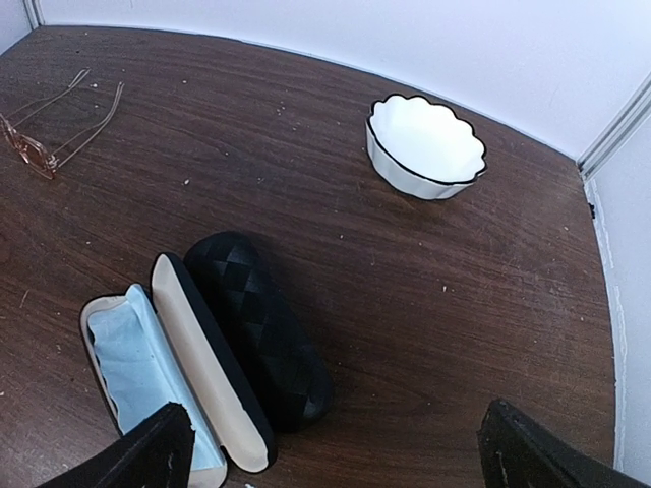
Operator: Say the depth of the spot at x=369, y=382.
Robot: 25.1 centimetres
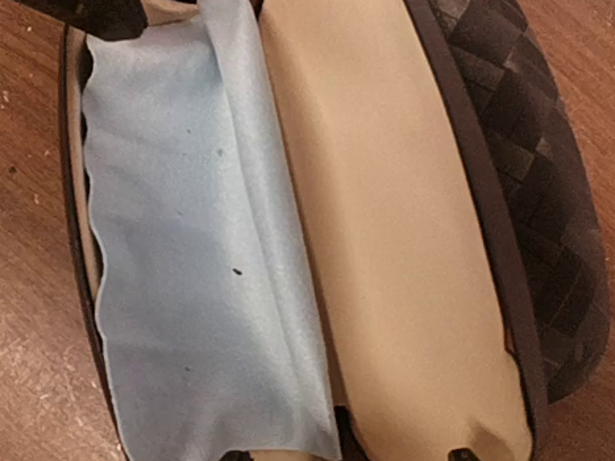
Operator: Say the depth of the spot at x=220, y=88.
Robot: 12.7 centimetres
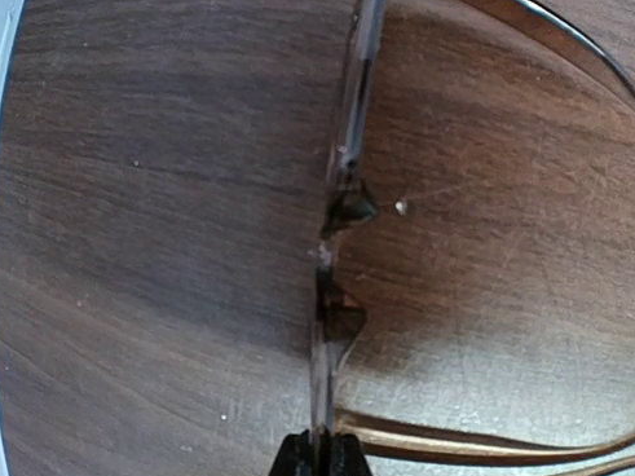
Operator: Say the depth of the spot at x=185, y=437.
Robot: 13.6 centimetres
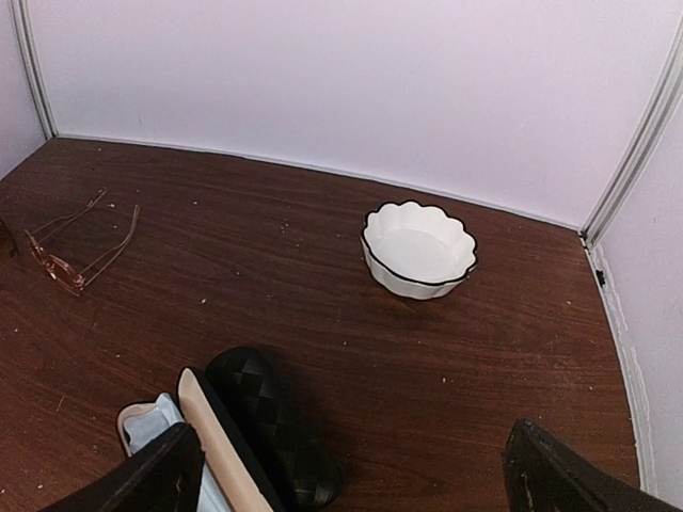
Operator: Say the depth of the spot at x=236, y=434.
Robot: 22.6 centimetres
